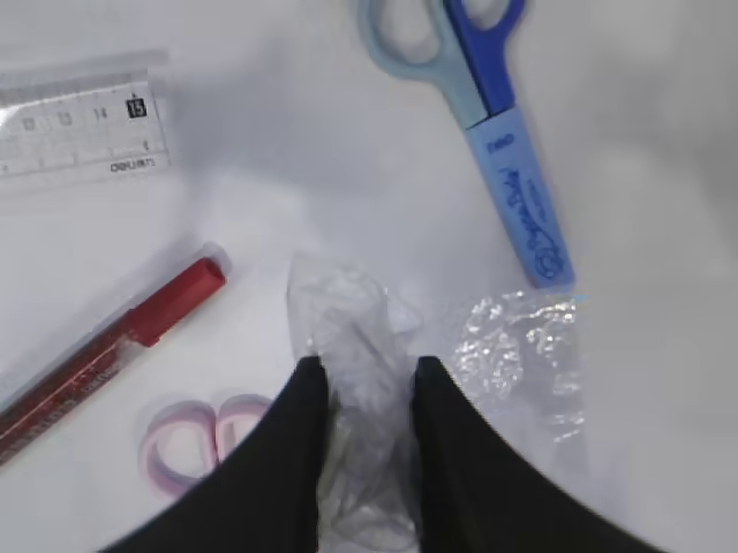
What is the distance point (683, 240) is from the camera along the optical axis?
20.0 cm

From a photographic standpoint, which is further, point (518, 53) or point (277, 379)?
point (277, 379)

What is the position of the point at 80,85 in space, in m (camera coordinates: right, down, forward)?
(-0.088, -0.051, 0.172)

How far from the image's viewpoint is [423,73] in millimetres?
176

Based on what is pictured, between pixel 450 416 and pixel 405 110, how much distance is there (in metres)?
0.116

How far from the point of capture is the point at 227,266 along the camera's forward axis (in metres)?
0.191

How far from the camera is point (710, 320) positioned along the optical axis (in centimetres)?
20.9

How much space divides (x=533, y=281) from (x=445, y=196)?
0.144 feet

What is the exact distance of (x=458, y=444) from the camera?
83 mm

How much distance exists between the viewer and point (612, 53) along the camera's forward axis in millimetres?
182

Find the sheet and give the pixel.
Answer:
(358,324)

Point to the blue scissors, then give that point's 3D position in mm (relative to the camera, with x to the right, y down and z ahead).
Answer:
(491, 127), at (38, -40, 179)

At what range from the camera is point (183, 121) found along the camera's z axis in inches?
6.98

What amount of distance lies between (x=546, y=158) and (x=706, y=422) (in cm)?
12.4

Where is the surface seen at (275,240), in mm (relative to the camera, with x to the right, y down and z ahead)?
(-32, -5, 189)

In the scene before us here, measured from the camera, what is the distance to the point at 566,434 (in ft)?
0.712

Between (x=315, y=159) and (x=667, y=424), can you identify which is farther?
(x=667, y=424)

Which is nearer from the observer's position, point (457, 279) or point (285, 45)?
point (285, 45)

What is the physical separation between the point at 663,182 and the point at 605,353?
64mm
